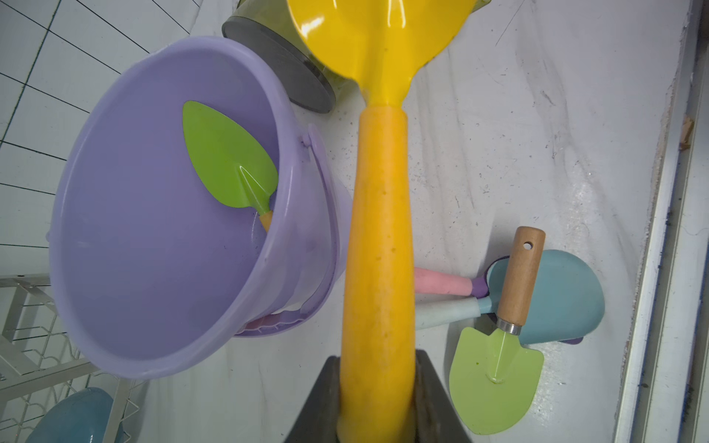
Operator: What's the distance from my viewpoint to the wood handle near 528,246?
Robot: 0.216m
